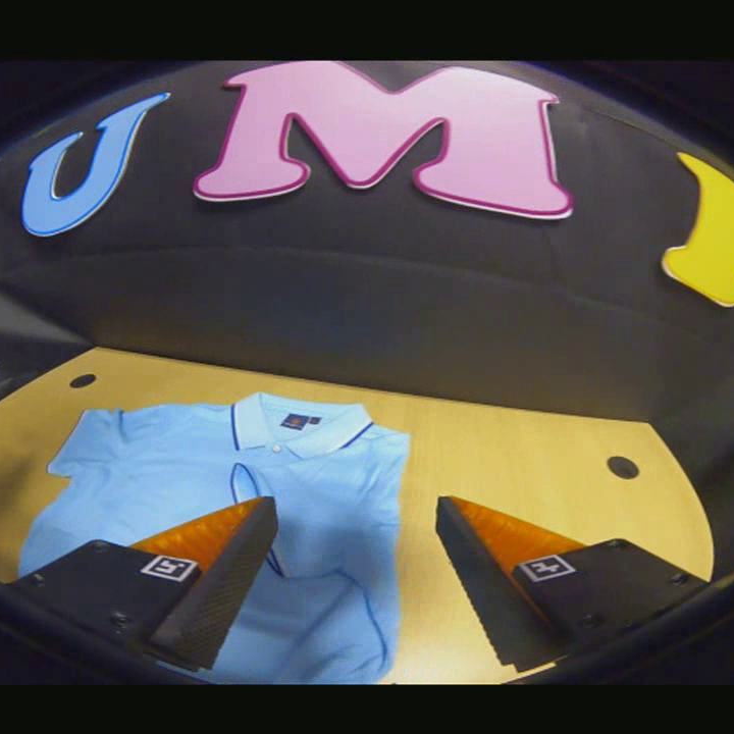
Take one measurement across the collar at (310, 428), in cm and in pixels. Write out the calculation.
Actual size ≈ 16.0 cm
Edges: (231, 419), (359, 434)
Size in pixels = sqrt((359 - 231)^2 + (434 - 419)^2) = 129 px
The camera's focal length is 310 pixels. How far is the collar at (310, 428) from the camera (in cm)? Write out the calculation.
Distance = focal length * actual size / size in pixels = 310 * 16.0 / 129 = 38.4 cm
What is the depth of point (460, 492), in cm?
30.0
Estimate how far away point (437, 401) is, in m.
0.436
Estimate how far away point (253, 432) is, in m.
0.350
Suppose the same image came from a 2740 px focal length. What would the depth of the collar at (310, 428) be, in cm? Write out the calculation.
Distance = focal length * actual size / size in pixels = 2740 * 16.0 / 129 = 339.8 cm
